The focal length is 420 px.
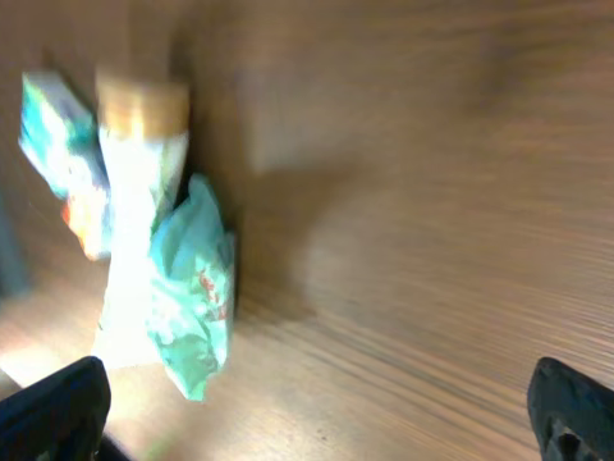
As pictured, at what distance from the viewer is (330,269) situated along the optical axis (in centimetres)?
22.1

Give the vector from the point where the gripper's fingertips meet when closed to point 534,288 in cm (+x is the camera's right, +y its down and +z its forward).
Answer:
(8.9, -1.2, 6.7)

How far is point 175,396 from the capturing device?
0.38 metres

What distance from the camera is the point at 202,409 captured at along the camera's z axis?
356mm

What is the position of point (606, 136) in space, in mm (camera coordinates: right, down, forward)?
(98, -31, 133)

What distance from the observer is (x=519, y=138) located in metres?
0.15

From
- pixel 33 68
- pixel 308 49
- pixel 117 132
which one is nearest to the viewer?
pixel 308 49

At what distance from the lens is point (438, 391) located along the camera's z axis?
204mm

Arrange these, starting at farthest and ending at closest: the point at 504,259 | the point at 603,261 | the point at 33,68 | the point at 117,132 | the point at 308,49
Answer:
the point at 33,68 → the point at 117,132 → the point at 308,49 → the point at 504,259 → the point at 603,261

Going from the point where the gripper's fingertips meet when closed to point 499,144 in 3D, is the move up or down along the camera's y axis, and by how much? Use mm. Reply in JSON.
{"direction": "up", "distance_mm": 67}

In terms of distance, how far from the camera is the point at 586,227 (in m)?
0.14

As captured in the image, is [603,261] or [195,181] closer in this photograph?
[603,261]

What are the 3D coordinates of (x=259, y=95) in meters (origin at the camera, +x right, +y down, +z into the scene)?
(-0.025, -0.069, 0.213)

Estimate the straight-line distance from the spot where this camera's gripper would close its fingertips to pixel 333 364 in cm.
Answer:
15.5

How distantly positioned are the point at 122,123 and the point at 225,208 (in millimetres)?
75

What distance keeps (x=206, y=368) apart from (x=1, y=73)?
33.9 centimetres

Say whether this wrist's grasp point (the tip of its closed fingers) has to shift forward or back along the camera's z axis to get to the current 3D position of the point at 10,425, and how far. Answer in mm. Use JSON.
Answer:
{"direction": "back", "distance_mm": 27}

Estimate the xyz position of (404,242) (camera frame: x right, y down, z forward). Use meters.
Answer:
(0.045, 0.006, 0.190)

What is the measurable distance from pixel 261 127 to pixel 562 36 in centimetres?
13.8

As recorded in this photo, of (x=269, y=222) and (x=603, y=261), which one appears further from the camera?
(x=269, y=222)

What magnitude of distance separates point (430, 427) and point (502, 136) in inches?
5.95

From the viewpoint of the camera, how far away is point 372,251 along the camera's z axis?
20.2cm

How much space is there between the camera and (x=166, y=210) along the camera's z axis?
24.2 cm

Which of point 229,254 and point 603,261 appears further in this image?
point 229,254

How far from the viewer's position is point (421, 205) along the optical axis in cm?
17.9

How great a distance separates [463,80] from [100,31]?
9.49 inches
